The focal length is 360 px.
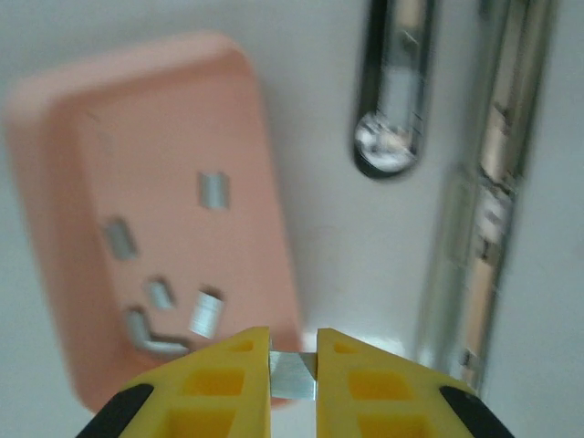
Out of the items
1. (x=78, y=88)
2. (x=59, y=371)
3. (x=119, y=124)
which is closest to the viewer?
(x=78, y=88)

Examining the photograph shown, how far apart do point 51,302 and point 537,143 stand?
0.867ft

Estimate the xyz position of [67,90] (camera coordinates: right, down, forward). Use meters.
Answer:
(-0.114, -0.065, 0.181)

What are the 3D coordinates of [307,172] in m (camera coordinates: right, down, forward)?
(0.009, -0.026, 0.200)

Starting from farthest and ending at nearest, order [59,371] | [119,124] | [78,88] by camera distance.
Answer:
[59,371] → [119,124] → [78,88]

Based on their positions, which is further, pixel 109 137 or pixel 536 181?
pixel 109 137

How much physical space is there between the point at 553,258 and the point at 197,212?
197mm

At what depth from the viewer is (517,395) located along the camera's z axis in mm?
201

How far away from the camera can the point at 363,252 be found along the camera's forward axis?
0.202 m

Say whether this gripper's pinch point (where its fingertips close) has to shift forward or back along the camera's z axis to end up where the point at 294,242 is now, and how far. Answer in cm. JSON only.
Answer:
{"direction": "forward", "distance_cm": 11.3}

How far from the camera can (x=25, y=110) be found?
180mm

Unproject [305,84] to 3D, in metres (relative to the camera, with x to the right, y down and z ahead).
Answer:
(0.008, -0.072, 0.193)

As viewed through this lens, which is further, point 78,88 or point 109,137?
point 109,137

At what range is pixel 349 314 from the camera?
0.208 meters

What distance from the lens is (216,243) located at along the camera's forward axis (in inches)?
8.35

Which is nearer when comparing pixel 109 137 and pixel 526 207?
pixel 526 207

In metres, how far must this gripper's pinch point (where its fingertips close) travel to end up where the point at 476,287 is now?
0.114

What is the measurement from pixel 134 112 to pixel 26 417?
0.759 ft

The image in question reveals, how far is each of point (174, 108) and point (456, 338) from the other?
19.4 cm

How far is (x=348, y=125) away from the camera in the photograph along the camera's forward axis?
0.193m

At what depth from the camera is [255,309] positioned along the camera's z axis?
215 millimetres

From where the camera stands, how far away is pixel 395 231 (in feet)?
0.648

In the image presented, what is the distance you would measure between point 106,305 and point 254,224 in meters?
0.106

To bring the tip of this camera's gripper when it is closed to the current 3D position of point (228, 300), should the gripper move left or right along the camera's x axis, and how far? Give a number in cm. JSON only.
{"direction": "left", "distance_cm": 3.9}

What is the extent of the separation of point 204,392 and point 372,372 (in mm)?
34

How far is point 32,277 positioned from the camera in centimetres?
23.7

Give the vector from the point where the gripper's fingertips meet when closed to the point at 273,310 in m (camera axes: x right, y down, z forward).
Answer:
(-0.011, 0.021, 0.119)
